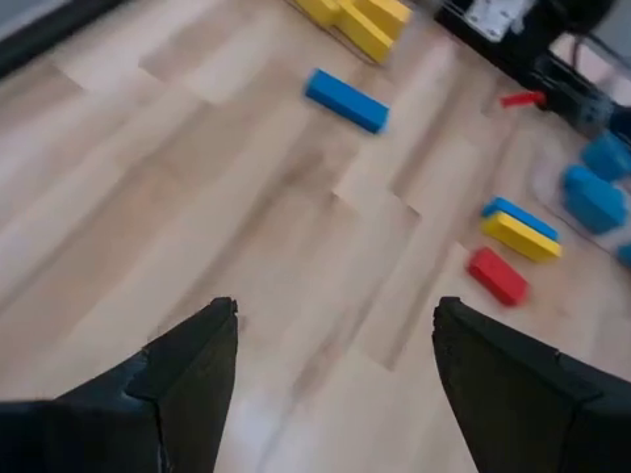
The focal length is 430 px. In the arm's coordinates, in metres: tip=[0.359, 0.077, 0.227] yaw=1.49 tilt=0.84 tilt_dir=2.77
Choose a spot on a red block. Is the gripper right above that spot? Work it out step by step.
Red block: pixel (488, 268)
Going straight down, the gripper lands at: (216, 397)
Gap right in the image ≈ 0.250 m
Gap up in the image ≈ 0.125 m
Image right, in the arm's axes = (cos(yaw), sin(yaw)) = (cos(1.49), sin(1.49)) = (0.081, 0.997)
Image up, in the arm's axes = (-sin(yaw), cos(yaw)) = (-0.997, 0.081)
Move = gap right * image right + gap up * image up = 0.250 * (0.081, 0.997) + 0.125 * (-0.997, 0.081) = (-0.104, 0.259) m
New position = tip + move = (0.359, 0.077) + (-0.104, 0.259) = (0.255, 0.336) m
Length of the move = sqrt((-0.104)^2 + 0.259^2) = 0.279 m
Lined up (within 0.02 m)? 0.279 >= 0.02, so no
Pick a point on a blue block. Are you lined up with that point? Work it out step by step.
Blue block: pixel (330, 92)
Going straight down, the gripper lands at: (216, 397)
Gap right in the image ≈ 0.087 m
Gap up in the image ≈ 0.294 m
Image right, in the arm's axes = (cos(yaw), sin(yaw)) = (cos(1.49), sin(1.49)) = (0.081, 0.997)
Image up, in the arm's axes = (-sin(yaw), cos(yaw)) = (-0.997, 0.081)
Move = gap right * image right + gap up * image up = 0.087 * (0.081, 0.997) + 0.294 * (-0.997, 0.081) = (-0.286, 0.111) m
New position = tip + move = (0.359, 0.077) + (-0.286, 0.111) = (0.073, 0.188) m
Length of the move = sqrt((-0.286)^2 + 0.111^2) = 0.307 m
Lined up (within 0.02 m)? 0.307 >= 0.02, so no
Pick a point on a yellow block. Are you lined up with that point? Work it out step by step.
Yellow block: pixel (502, 227)
Going straight down, the gripper lands at: (216, 397)
Gap right in the image ≈ 0.271 m
Gap up in the image ≈ 0.168 m
Image right, in the arm's axes = (cos(yaw), sin(yaw)) = (cos(1.49), sin(1.49)) = (0.081, 0.997)
Image up, in the arm's axes = (-sin(yaw), cos(yaw)) = (-0.997, 0.081)
Move = gap right * image right + gap up * image up = 0.271 * (0.081, 0.997) + 0.168 * (-0.997, 0.081) = (-0.146, 0.284) m
New position = tip + move = (0.359, 0.077) + (-0.146, 0.284) = (0.213, 0.361) m
Length of the move = sqrt((-0.146)^2 + 0.284^2) = 0.319 m
Lined up (within 0.02 m)? 0.319 >= 0.02, so no
